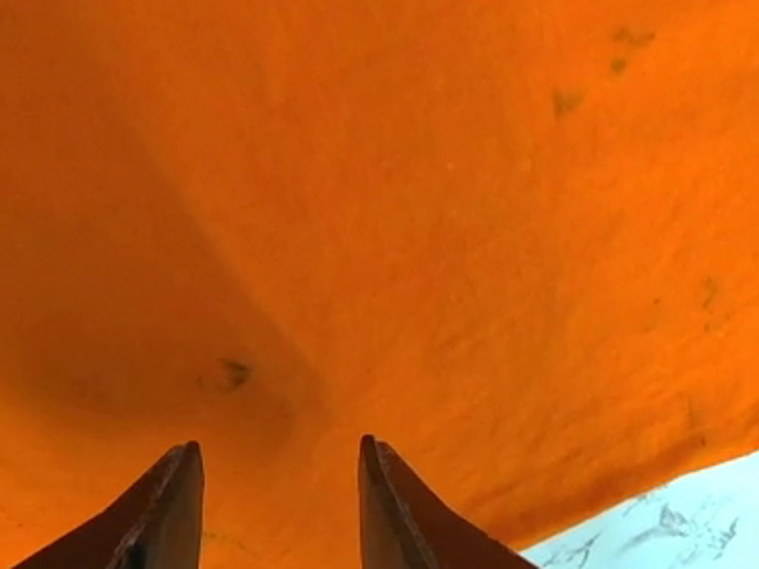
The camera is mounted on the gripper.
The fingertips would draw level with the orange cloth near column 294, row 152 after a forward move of 1.2 inches.
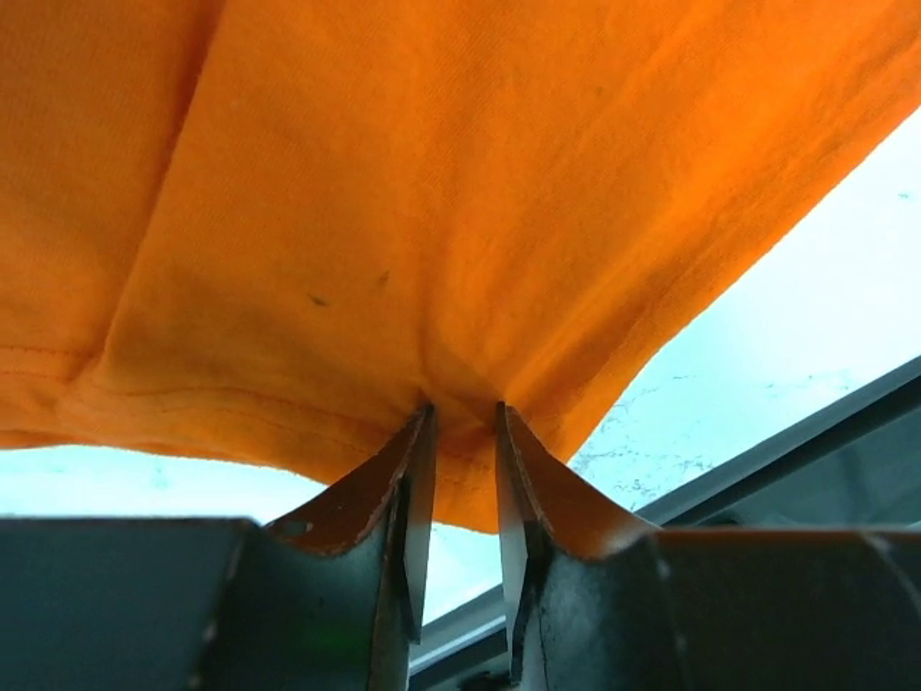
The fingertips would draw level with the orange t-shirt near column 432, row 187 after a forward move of 0.5 inches.
